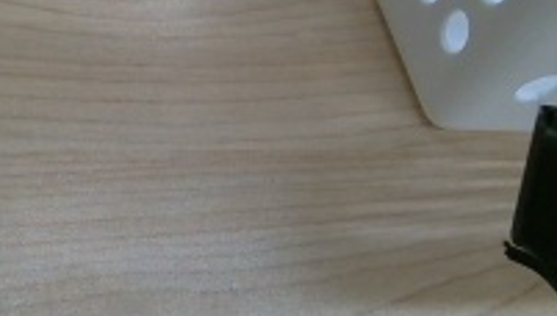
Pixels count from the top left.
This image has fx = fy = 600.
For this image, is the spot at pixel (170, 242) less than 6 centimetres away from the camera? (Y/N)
N
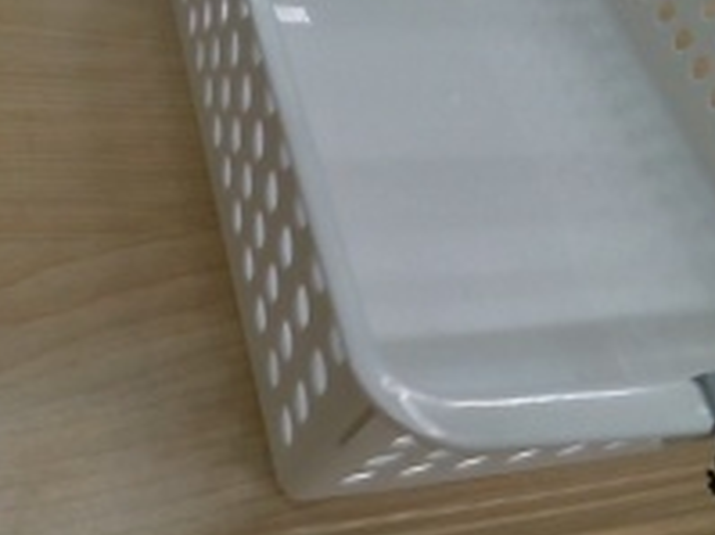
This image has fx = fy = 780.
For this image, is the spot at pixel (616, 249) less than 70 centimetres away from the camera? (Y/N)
Y
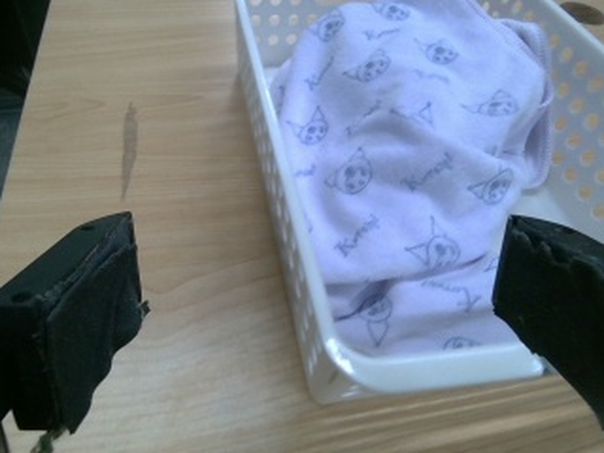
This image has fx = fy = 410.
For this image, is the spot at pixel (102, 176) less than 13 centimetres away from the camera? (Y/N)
N
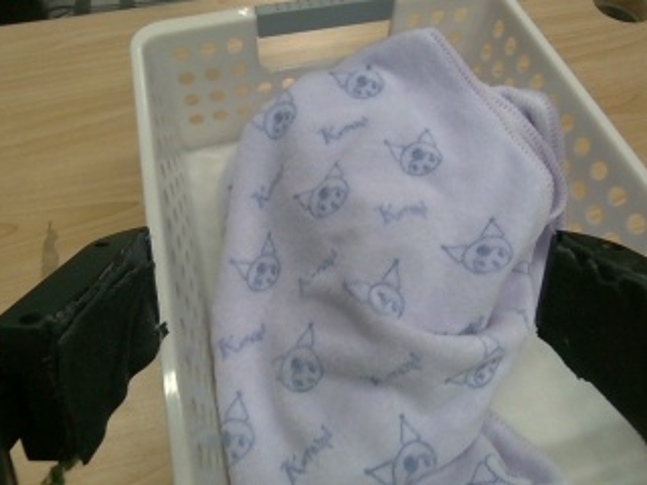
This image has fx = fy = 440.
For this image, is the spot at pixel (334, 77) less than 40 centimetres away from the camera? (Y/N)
Y
